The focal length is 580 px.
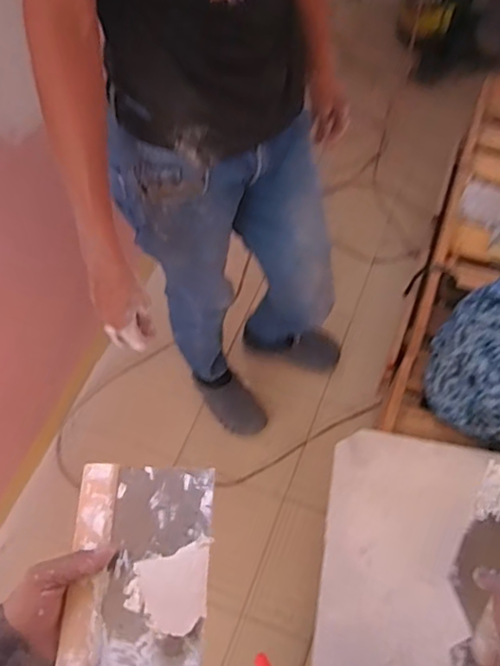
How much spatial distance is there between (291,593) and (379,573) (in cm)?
52.4

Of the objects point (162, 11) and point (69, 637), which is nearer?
point (69, 637)

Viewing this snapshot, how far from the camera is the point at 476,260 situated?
143.9cm

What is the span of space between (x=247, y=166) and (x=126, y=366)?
3.199ft

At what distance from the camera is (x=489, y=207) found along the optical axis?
1.54 meters

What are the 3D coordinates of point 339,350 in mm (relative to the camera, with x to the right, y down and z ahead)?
(274, 57, 1770)

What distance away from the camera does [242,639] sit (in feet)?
4.33

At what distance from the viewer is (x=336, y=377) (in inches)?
67.47

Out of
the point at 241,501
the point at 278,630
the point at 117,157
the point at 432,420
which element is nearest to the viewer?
the point at 117,157

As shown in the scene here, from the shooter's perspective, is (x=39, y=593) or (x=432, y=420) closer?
(x=39, y=593)

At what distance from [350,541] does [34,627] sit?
0.67 meters

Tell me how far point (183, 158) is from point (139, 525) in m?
0.53

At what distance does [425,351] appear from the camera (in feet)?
4.12

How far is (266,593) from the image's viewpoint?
139.4 cm

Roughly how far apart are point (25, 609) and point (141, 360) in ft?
4.40

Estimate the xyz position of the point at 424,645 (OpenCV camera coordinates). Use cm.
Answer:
(29.1, 52.2, 90.8)

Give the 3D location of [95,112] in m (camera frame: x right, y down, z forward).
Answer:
(-0.178, -0.252, 0.715)

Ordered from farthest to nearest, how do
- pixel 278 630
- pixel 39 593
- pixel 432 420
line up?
pixel 278 630
pixel 432 420
pixel 39 593

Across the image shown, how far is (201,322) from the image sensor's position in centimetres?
122.1

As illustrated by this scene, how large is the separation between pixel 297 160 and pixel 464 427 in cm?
59.8

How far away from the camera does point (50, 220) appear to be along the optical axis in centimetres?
125.9

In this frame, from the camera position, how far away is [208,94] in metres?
0.80

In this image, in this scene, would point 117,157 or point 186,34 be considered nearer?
point 186,34
